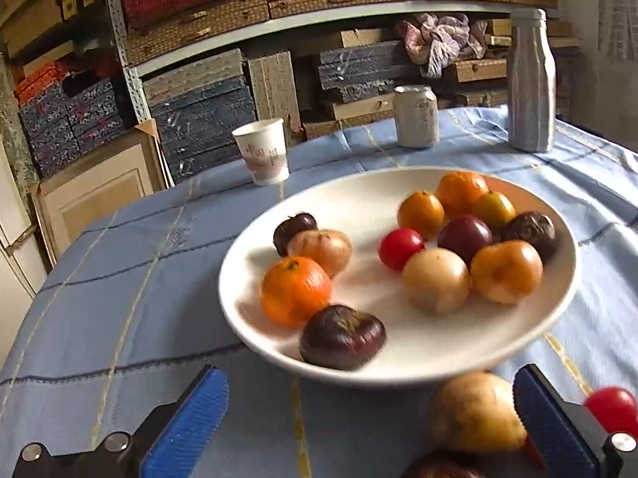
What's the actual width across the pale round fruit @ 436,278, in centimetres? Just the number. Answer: 4.2
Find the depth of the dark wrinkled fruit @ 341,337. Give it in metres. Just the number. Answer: 0.177
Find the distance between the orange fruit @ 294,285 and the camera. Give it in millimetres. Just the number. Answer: 203
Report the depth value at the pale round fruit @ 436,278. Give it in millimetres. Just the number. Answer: 203
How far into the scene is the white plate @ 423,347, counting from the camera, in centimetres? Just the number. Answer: 19.4
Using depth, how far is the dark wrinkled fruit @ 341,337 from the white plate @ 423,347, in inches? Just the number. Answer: 1.9
